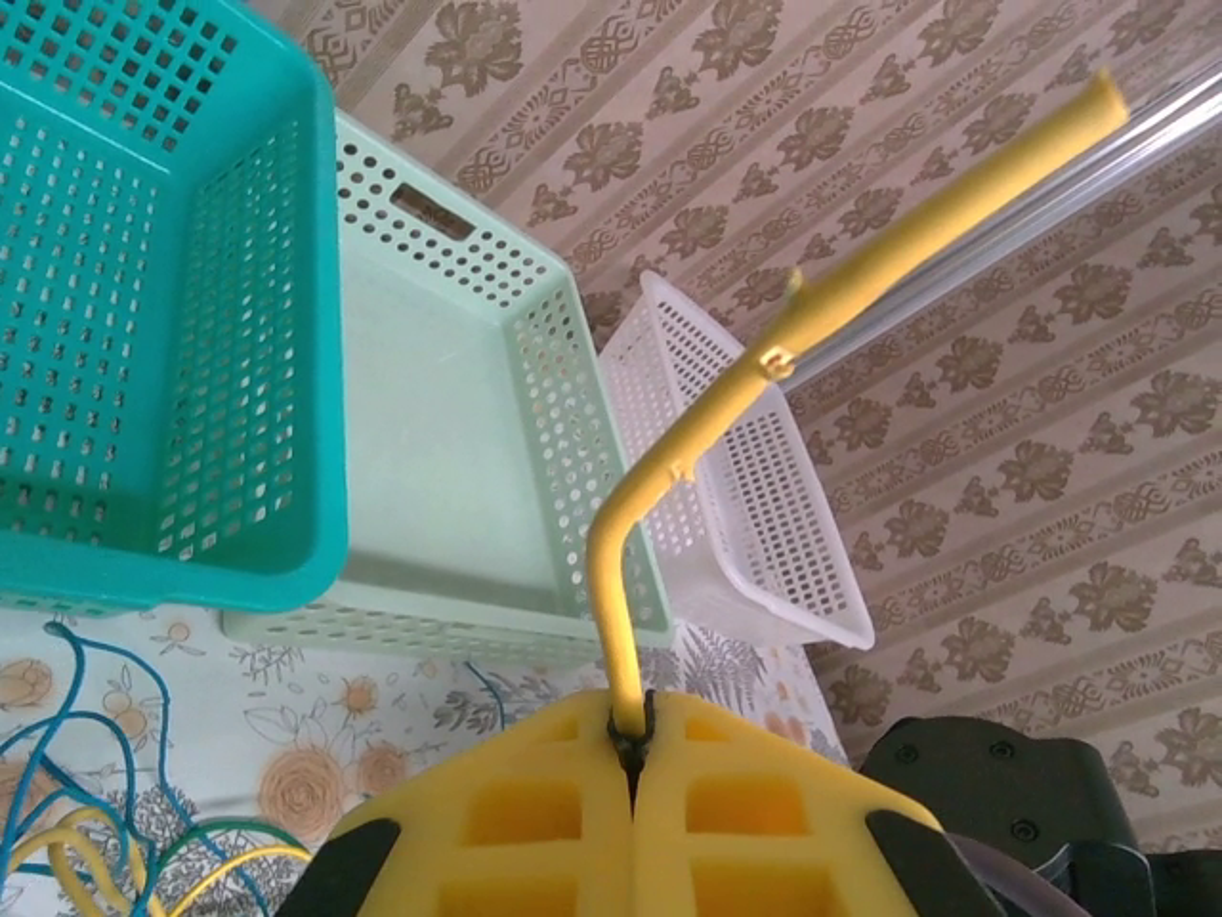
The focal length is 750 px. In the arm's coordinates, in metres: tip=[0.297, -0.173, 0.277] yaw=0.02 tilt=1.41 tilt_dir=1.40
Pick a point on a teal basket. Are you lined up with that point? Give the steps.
Teal basket: pixel (172, 400)
Where the gripper would land if lowered straight down: below the image
Offset right in the image ≈ -0.056 m
Offset up in the image ≈ 0.240 m
Image right, in the arm's axes = (cos(yaw), sin(yaw)) = (cos(0.02), sin(0.02)) = (1.000, 0.020)
Image up, in the arm's axes = (-sin(yaw), cos(yaw)) = (-0.020, 1.000)
Move = offset right × image right + offset up × image up = -0.056 × (1.000, 0.020) + 0.240 × (-0.020, 1.000) = (-0.061, 0.239) m
Target = tip + move = (0.297, -0.173) + (-0.061, 0.239) = (0.236, 0.066) m
Distance to move = √((-0.061)² + 0.239²) = 0.247 m
Lined up (within 0.02 m)? 0.247 ≥ 0.02, so no
